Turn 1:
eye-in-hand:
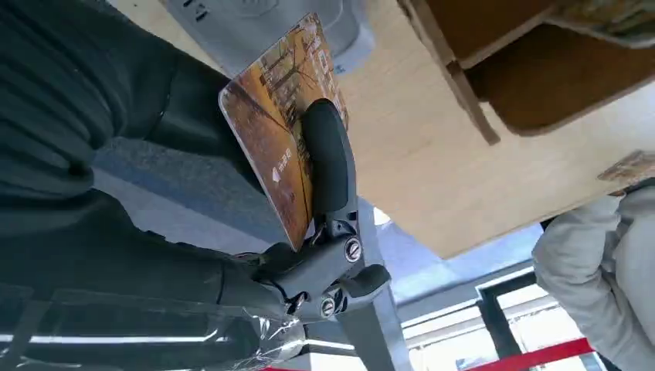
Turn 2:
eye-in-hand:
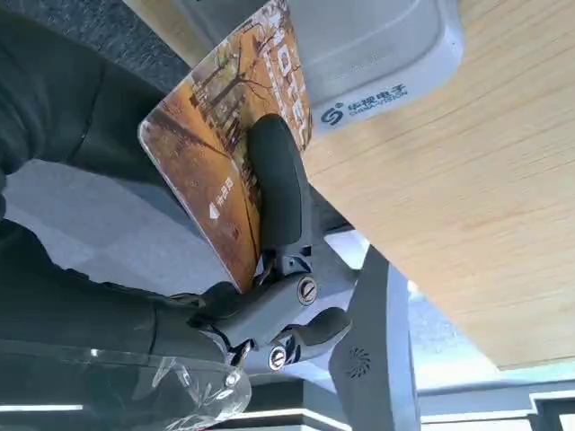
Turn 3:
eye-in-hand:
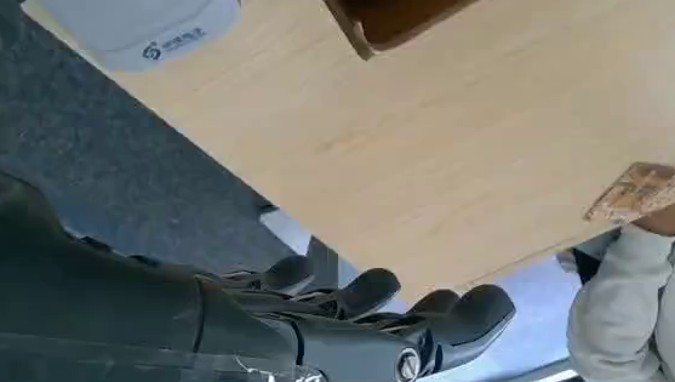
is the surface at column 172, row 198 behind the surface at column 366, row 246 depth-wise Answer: Yes
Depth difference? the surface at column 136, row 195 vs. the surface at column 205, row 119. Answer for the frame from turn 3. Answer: About 1213 mm further away.
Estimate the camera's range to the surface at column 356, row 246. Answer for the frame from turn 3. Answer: About 520 mm from the camera.
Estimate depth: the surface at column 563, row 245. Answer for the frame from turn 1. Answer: Approximately 765 mm.
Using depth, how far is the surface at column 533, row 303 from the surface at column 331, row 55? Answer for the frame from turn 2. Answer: ~315 mm
